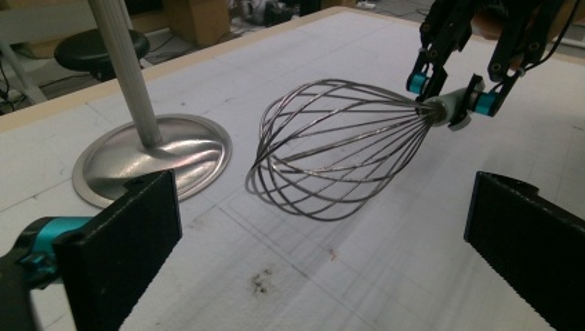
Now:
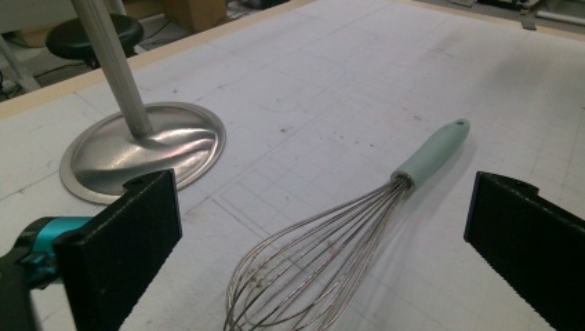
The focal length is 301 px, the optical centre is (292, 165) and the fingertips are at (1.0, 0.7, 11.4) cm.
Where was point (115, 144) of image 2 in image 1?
[126, 153]
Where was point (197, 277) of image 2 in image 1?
[205, 282]
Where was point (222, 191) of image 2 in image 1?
[229, 199]
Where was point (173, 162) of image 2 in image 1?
[181, 171]
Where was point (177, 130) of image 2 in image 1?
[185, 141]
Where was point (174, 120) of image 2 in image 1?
[182, 131]
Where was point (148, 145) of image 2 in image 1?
[158, 155]
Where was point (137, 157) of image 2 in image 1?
[147, 166]
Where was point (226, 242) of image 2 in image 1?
[233, 248]
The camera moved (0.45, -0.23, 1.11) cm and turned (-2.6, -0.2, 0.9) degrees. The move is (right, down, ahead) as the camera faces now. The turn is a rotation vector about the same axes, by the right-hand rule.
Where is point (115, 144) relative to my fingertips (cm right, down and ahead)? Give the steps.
Same point in image 1: (126, 153)
Lens distortion: small
Corrected for the turn = (126, 153) rotated by (2.6, 0.2, -0.9) degrees = (127, 142)
Shift in x = 127 - 115 = 12 px
Pixels from centre = 127 - 292 = -165 px
Depth = (focal length × move right - pixels from centre × move ahead) / shift = (301 × 0.45 - (-165) × 1.11) / 12 = (135.45 - (-183.15)) / 12 = 318.6 / 12 = 26.6 cm
Right of the camera ≈ -15.9 cm
Down from the camera ≈ -1.9 cm
Offset = (right, down, depth) - fingertips = (-15.9, -1.9, 26.6) - (1.0, 0.7, 11.4) = (-16.9, -2.6, 15.2) cm
Between the fingers? no
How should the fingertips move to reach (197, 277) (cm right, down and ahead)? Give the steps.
Same point in image 1: (205, 282)
Lens distortion: small
Corrected for the turn = (205, 282) rotated by (2.6, 0.2, -0.9) degrees = (209, 268)
Shift in x = 209 - 197 = 12 px
Pixels from centre = 209 - 292 = -83 px
Depth = (focal length × move right - pixels from centre × move ahead) / shift = (301 × 0.45 - (-83) × 1.11) / 12 = (135.45 - (-92.13)) / 12 = 227.58 / 12 = 19.0 cm
Right of the camera = (x - centre x) × depth / focal length = (197 - 292) × 19.0 / 301 = -6.0 cm
Down from the camera = (y - centre y) × depth / focal length = (277 - 165) × 19.0 / 301 = 7.1 cm
Offset = (right, down, depth) - fingertips = (-6.0, 7.1, 19.0) - (1.0, 0.7, 11.4) = (-7.0, 6.4, 7.6) cm
Between the fingers? no
